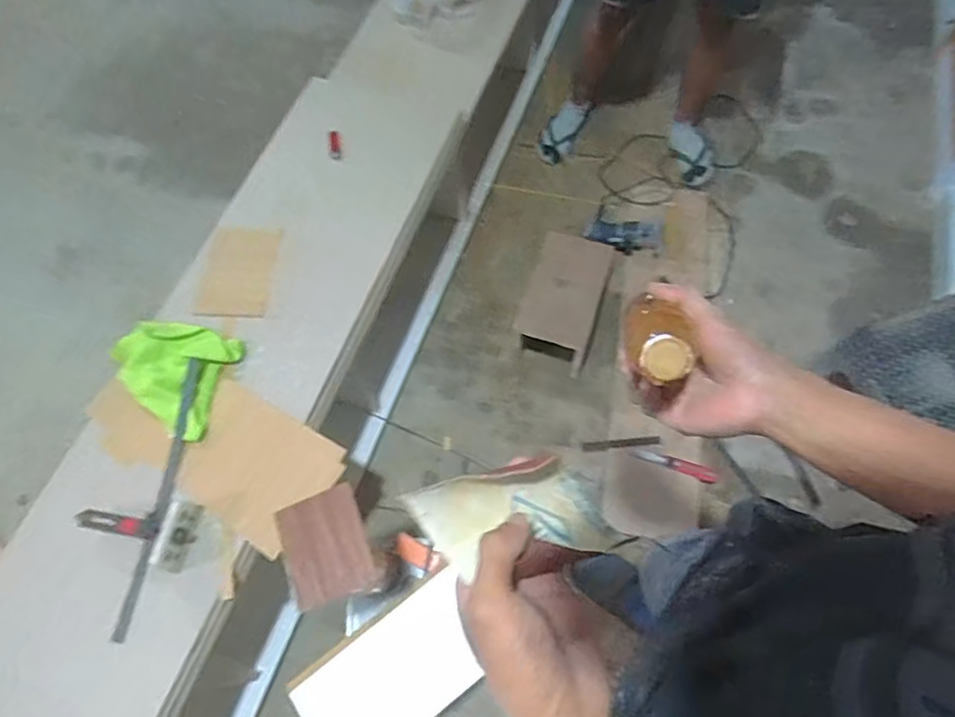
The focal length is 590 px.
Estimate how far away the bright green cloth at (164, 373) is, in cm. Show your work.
Edges: (112, 347), (213, 399)
Actual span ≈ 21.7 cm
Span in the image = √((213 - 112)² + (399 - 347)²) = 114 px
Distance from the camera = focal length × actual span / span in the image = 590 × 21.7 / 114 = 112.3 cm
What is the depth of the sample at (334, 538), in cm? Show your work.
Edges: (307, 498), (343, 598)
Actual span ≈ 14.0 cm
Span in the image = √((343 - 307)² + (598 - 498)²) = 106 px
Distance from the camera = focal length × actual span / span in the image = 590 × 14.0 / 106 = 77.9 cm
